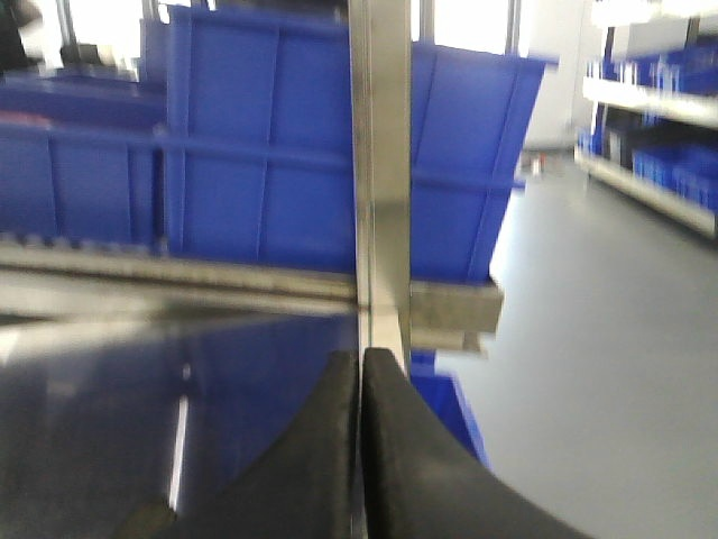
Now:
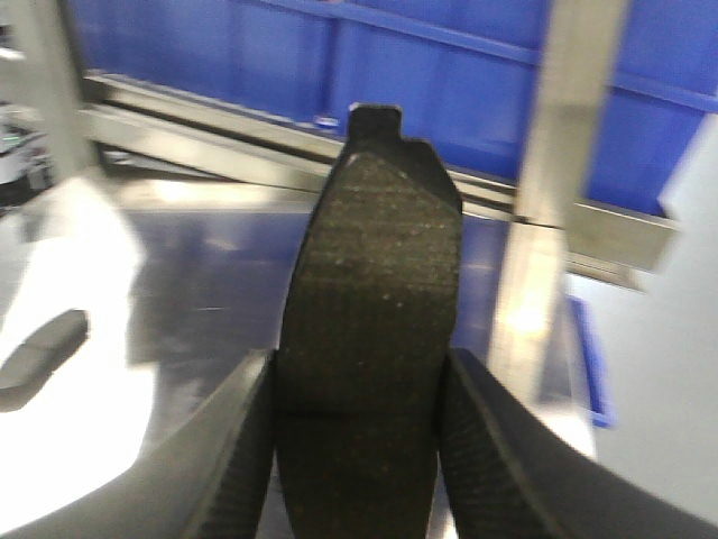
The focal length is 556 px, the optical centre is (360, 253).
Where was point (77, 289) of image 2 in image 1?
out of view
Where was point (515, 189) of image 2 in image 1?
[355, 281]
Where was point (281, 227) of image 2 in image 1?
[116, 364]
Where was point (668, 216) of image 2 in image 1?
[497, 285]
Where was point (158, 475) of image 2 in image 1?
on the gripper
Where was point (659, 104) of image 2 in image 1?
[461, 190]
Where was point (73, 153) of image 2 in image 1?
out of view
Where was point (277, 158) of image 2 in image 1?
[109, 292]
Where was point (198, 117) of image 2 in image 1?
[16, 263]
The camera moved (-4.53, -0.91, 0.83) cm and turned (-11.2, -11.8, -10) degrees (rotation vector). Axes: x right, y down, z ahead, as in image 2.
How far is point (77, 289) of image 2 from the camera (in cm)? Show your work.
In image 1: out of view, so can't triangulate
Depth ≈ 51.8 cm
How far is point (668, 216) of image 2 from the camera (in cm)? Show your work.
In image 1: (497, 285)
Lens distortion: small
Corrected for the turn = (497, 285) rotated by (11.2, 11.8, 10) degrees = (629, 210)
Parallax in x = 629 − 668 = -39 px
Pixels from centre = 629 − 360 = 269 px
Depth = (focal length × move right − pixels from centre × move ahead) ÷ parallax = (556 × (-4.53) − 269 × 0.83) ÷ (-39) = (-2518.68 − 223.27) ÷ (-39) = -2741.95 ÷ (-39) = 70.3 cm
